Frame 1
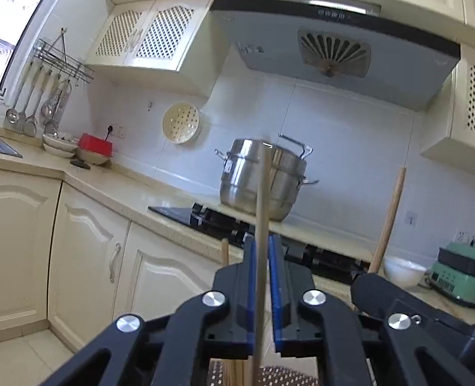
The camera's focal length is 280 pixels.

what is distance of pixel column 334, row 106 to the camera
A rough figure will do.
1.2 metres
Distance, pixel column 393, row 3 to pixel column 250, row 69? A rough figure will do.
0.8 metres
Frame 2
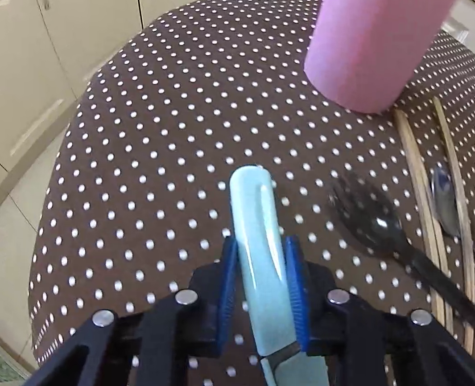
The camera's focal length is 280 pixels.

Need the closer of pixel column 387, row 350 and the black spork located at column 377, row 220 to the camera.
pixel column 387, row 350
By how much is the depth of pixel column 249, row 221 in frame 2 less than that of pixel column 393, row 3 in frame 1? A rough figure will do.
0.6 metres
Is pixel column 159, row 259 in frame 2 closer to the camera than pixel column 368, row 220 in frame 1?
yes
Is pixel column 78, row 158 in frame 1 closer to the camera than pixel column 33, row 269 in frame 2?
no
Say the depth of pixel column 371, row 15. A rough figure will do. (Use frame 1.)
0.7 metres
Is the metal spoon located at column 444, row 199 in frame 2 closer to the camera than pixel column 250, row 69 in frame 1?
yes
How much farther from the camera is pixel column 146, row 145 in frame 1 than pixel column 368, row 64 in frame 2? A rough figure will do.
1.5 metres
